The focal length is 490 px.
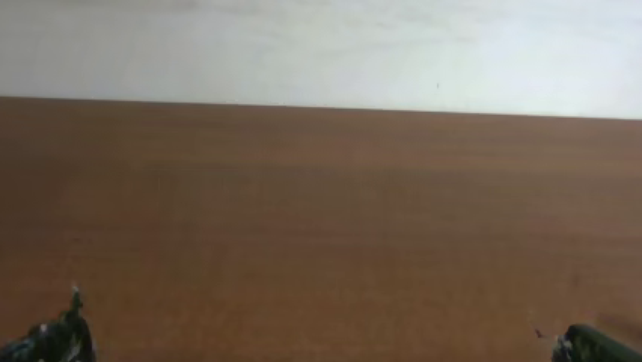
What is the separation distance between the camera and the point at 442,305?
1.101 ft

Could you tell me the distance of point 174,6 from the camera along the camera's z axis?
1.867 feet

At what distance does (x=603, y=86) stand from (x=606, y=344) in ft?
2.04

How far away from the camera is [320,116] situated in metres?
0.59

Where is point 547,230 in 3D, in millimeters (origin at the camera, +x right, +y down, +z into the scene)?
(194, 42, 412)

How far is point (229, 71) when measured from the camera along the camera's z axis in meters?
0.61

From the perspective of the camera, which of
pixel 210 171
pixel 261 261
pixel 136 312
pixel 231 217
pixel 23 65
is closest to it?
pixel 136 312

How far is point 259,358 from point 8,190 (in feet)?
0.97

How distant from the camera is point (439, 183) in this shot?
1.552 feet

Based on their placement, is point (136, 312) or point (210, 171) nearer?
point (136, 312)

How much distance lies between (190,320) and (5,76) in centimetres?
48.7

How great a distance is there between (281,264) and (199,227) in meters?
0.08

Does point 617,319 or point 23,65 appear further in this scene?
point 23,65

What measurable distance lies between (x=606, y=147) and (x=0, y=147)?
0.66m

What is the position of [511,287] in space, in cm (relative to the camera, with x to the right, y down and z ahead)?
(13.8, 7.7, 35.2)

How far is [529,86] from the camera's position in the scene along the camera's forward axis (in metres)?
0.61

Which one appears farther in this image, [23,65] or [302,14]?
[23,65]

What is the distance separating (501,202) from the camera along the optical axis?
445 mm

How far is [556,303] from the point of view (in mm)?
338

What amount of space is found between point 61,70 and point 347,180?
15.78 inches

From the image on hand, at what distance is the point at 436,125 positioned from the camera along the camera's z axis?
0.58m

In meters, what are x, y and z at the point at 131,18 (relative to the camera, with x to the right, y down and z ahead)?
(-0.222, -0.191, 0.578)

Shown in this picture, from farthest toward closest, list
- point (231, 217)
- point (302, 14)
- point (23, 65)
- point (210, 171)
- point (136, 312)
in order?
1. point (23, 65)
2. point (302, 14)
3. point (210, 171)
4. point (231, 217)
5. point (136, 312)
